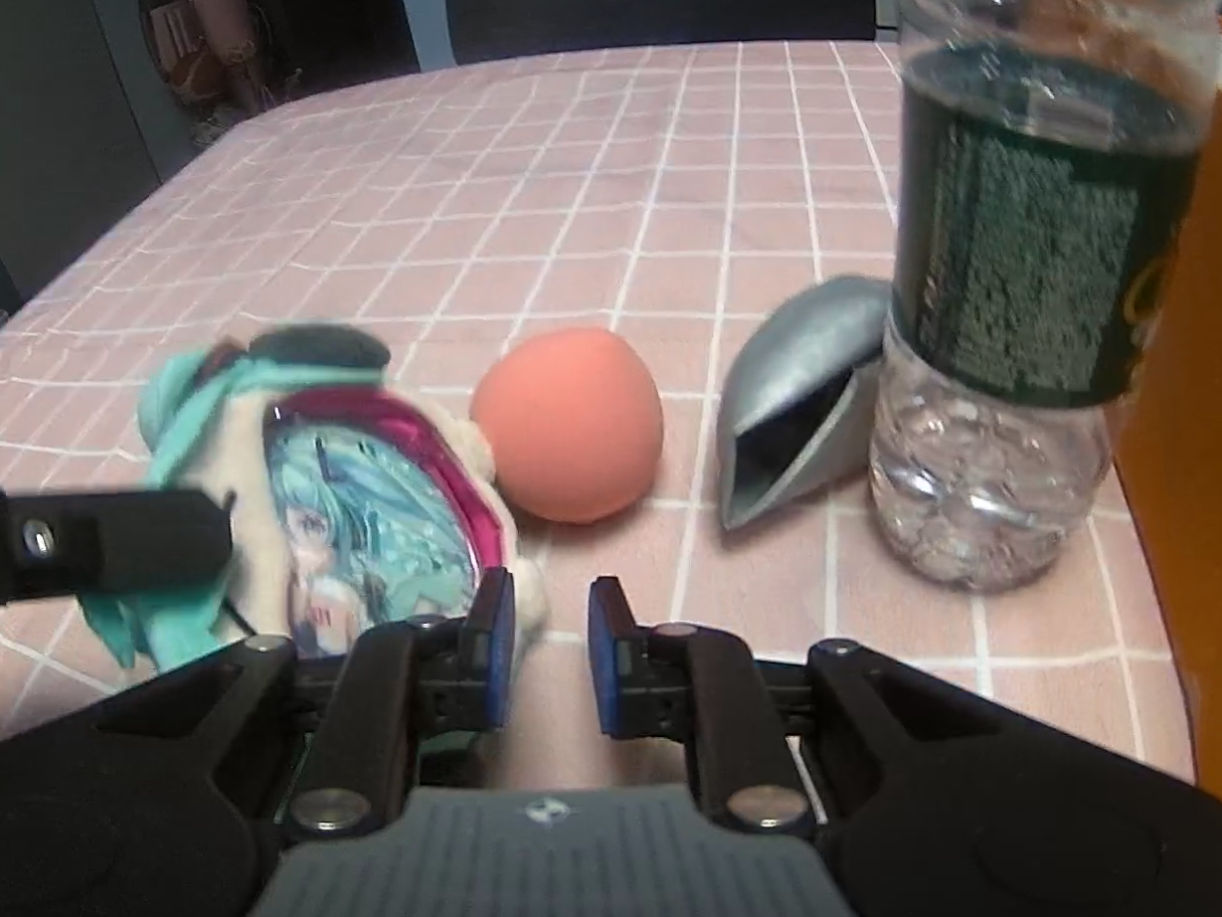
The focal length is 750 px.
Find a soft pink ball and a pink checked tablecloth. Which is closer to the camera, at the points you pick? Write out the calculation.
Soft pink ball: at (568, 439), depth: about 17.7 cm
Pink checked tablecloth: at (563, 193), depth: about 36.3 cm
Compare the depths: 17.7 < 36.3
Closer: soft pink ball
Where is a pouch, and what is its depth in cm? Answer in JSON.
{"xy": [355, 511], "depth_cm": 14.8}
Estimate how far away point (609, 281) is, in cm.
29.1
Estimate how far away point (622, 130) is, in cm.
42.0
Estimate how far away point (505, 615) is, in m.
0.129
